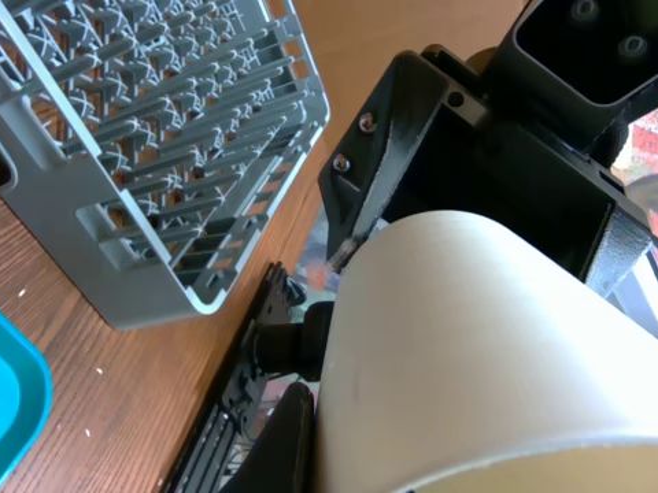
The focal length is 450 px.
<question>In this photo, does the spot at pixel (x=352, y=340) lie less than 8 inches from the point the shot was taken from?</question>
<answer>Yes.</answer>
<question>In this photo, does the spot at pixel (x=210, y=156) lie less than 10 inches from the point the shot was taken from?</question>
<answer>No.</answer>
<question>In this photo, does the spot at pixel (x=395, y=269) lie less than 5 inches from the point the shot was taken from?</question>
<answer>Yes.</answer>
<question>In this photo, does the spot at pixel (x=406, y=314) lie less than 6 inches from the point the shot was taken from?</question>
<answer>Yes.</answer>
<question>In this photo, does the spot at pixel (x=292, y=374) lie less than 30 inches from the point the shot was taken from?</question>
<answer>Yes.</answer>
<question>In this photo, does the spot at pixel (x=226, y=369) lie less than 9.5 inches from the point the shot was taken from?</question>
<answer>No.</answer>
